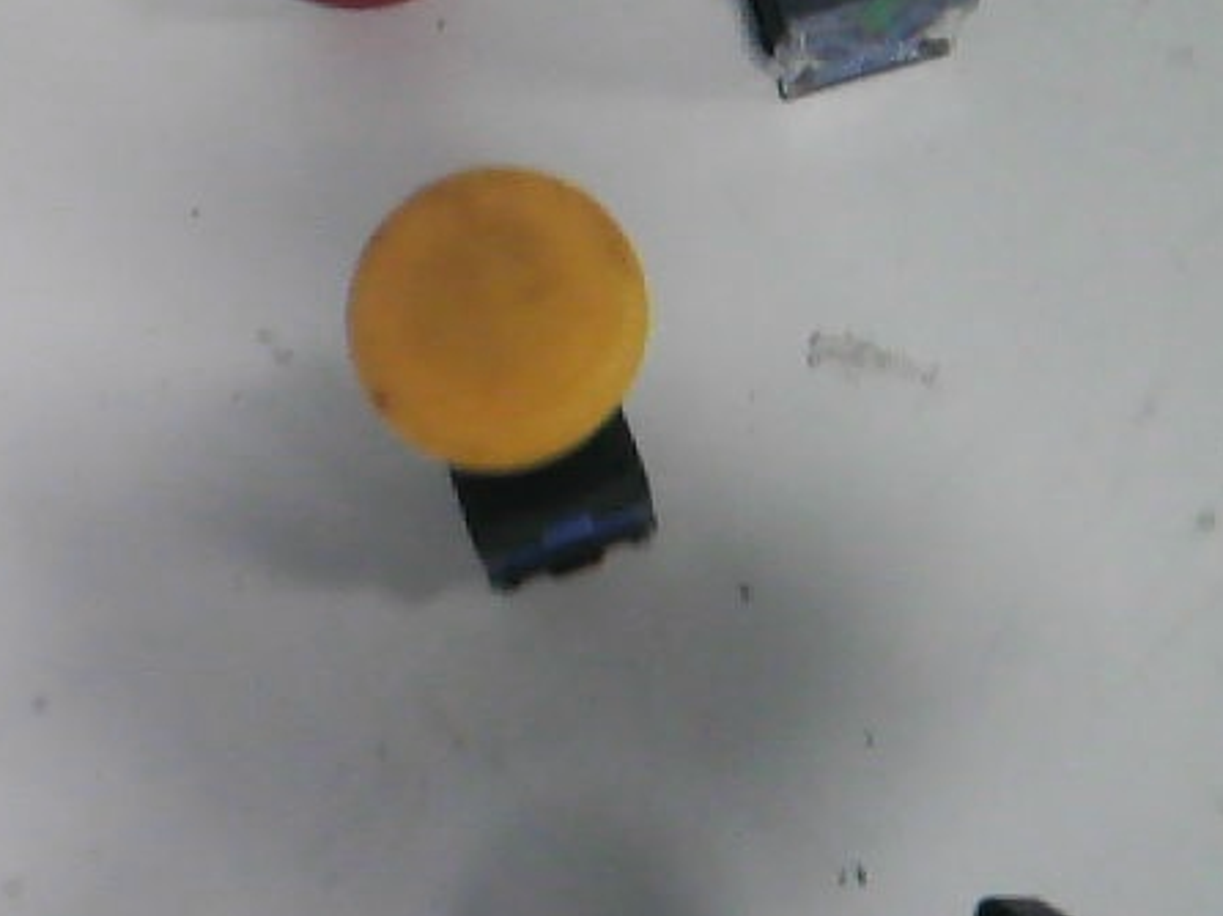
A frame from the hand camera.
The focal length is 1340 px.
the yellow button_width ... 3.6 centimeters
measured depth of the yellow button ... 15.8 centimeters
